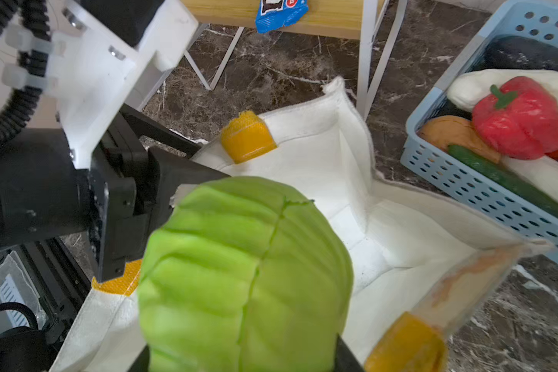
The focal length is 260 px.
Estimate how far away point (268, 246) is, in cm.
7.1
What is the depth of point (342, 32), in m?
0.269
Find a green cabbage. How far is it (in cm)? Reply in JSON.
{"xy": [244, 287], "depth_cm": 6.5}
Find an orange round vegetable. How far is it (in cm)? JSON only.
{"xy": [448, 130], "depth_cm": 29.1}
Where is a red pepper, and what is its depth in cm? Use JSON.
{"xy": [520, 123], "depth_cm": 24.2}
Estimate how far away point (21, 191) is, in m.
0.122
